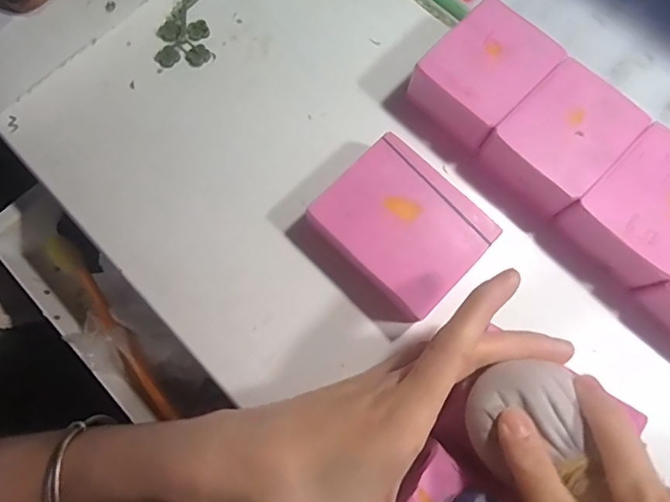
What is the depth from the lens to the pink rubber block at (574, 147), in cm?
26.8
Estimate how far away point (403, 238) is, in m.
0.248
